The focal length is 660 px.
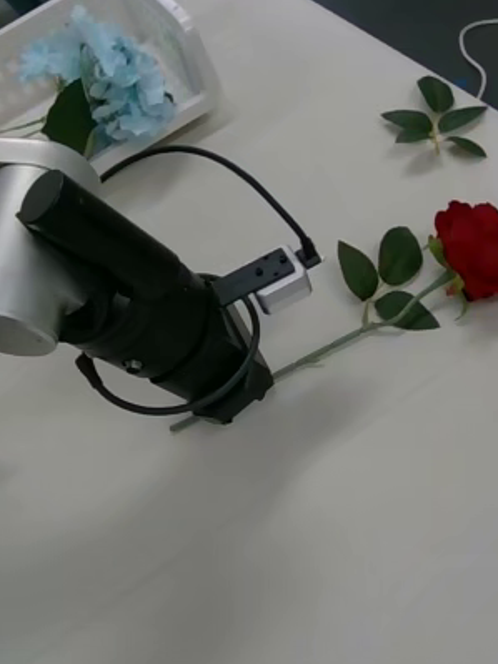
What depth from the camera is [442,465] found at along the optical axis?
496 millimetres

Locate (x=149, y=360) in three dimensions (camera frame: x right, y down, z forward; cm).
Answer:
(-6.7, 1.9, 44.4)

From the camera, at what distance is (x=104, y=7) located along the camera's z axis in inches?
35.21

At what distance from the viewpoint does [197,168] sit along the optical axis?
775 millimetres

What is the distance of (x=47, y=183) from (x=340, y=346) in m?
0.31

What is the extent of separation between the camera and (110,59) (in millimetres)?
690

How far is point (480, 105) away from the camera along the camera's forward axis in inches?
27.09

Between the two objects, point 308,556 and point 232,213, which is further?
point 232,213

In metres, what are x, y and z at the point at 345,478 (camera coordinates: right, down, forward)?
(0.076, 0.115, 0.514)

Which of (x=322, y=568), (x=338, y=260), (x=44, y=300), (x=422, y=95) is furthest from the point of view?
(x=422, y=95)

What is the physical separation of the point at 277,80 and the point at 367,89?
124mm

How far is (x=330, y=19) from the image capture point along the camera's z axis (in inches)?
33.87

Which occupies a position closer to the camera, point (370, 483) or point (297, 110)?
point (370, 483)

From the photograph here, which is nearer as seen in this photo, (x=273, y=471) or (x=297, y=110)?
(x=273, y=471)

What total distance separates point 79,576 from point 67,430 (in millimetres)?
140

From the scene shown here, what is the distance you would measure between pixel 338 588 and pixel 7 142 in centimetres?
37.6

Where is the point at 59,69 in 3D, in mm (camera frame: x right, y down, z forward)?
(-220, -305, 750)

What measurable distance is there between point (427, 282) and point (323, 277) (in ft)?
0.32

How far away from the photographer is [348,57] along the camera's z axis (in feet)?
2.64

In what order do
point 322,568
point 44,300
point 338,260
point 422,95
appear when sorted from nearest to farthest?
point 44,300, point 322,568, point 338,260, point 422,95

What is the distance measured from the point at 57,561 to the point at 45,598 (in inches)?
1.15

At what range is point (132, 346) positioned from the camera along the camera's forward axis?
0.43 m

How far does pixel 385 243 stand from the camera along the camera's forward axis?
1.959ft
